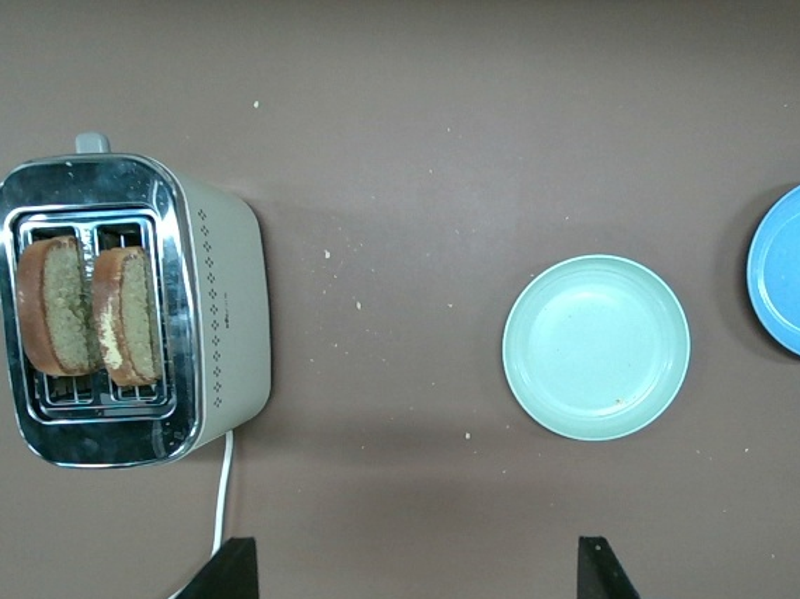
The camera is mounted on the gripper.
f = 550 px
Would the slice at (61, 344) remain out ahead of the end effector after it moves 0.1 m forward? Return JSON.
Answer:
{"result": true}
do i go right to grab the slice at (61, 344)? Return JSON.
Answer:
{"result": false}
